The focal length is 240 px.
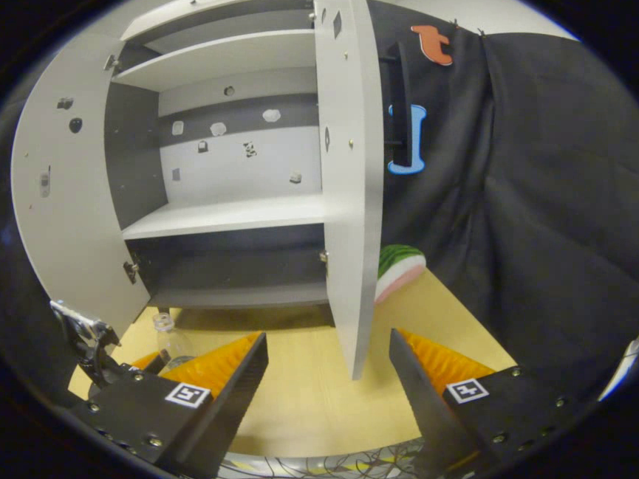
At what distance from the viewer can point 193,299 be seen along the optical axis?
0.493m

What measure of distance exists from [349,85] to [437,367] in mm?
235

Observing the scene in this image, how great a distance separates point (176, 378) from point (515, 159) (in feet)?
3.206

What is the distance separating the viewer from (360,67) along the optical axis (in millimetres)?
125

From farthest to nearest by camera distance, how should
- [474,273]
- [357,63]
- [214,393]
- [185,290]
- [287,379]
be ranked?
1. [474,273]
2. [185,290]
3. [287,379]
4. [357,63]
5. [214,393]

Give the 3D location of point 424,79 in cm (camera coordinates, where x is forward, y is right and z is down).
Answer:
(54.7, 34.3, -60.2)

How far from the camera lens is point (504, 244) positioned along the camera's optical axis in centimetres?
69.0

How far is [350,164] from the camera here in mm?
193

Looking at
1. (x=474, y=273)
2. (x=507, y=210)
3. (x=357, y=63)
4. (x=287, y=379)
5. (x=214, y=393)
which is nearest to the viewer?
(x=214, y=393)

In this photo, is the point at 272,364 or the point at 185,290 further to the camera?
the point at 185,290

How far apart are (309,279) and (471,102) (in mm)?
870

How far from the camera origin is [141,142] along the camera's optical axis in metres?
0.426

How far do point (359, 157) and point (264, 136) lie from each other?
19.67 inches

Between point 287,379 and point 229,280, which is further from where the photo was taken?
point 229,280

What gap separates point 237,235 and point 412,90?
767 millimetres

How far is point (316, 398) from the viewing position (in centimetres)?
33.8

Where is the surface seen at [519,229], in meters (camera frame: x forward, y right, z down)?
(0.618, 0.715, -0.038)

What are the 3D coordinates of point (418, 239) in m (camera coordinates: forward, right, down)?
(0.793, 0.354, 0.001)

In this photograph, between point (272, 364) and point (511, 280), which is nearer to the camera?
point (272, 364)

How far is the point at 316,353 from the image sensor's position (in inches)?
17.67

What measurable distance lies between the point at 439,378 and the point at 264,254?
2.075ft

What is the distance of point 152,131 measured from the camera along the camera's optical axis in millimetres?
463

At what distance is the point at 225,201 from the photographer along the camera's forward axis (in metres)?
0.574
